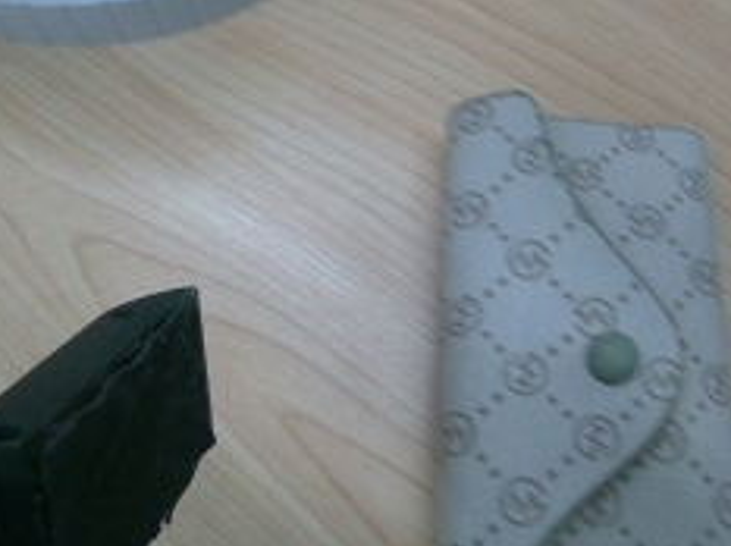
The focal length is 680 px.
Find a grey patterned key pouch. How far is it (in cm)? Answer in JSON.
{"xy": [591, 491], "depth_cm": 12.6}
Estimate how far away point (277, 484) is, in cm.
14.8
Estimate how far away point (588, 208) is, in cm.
15.4
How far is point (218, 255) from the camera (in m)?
0.165
